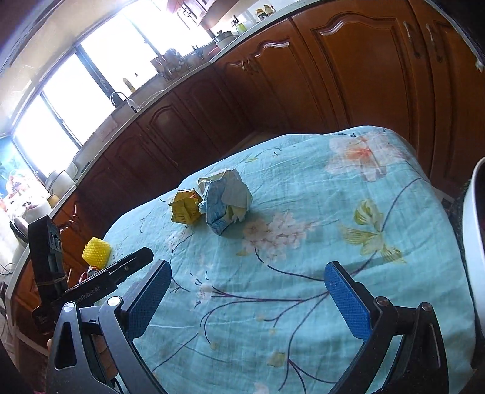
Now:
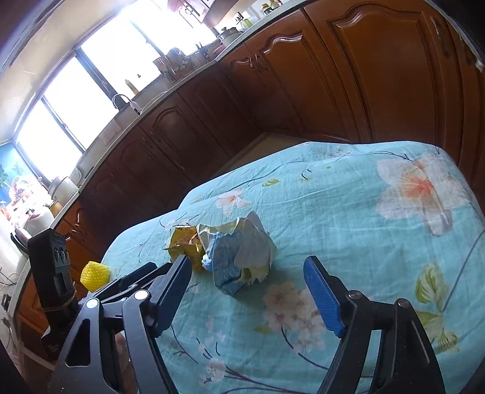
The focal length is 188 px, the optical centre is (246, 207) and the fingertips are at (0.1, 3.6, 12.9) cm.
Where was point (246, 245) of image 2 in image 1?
[229, 187]
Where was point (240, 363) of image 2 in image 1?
[224, 282]
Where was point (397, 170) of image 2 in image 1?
[344, 143]
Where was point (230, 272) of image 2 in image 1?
[218, 208]
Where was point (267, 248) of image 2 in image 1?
[245, 194]
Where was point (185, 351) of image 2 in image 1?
[180, 286]
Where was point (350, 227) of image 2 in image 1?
[305, 181]
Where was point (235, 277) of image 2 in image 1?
[222, 214]
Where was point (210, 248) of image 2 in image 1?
[205, 192]
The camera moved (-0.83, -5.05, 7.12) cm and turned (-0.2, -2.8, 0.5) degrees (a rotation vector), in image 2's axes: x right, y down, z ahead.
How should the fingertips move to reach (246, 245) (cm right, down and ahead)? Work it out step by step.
Same point in image 1: (229, 187)
Lens distortion: small
Without the rotation = (229, 187) rotated by (0.2, 2.8, -0.5) degrees = (238, 187)
Disparity in y = 187 - 245 = -58 px
Pixels from centre = 187 - 207 = -20 px
Depth = (focal length · move down - pixels from centre · move ahead) / disparity = (188 · (-5.05) - (-20) · 7.12) / (-58) = (-949.4 - (-142.4)) / (-58) = -807 / (-58) = 13.9 cm
Right of the camera = (x - centre x) · depth / focal length = (246 - 246) · 13.9 / 188 = 0.0 cm
Down from the camera = (y - centre y) · depth / focal length = (245 - 207) · 13.9 / 188 = 2.8 cm
From the fingertips = (right, down, depth) - fingertips = (0.0, 2.8, 13.9) - (0.1, 3.6, 12.9) = (-0.1, -0.8, 1.0) cm
Between the fingers? maybe
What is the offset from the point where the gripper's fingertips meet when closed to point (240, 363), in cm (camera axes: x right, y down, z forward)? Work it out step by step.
Same point in image 1: (224, 282)
Lens distortion: too large to triangulate
Estimated depth ≈ 11.5 cm
Right of the camera ≈ -0.5 cm
Down from the camera ≈ 13.0 cm
From the fingertips = (right, down, depth) - fingertips = (-0.5, 13.0, 11.5) - (0.1, 3.6, 12.9) = (-0.6, 9.4, -1.4) cm
Between the fingers? no
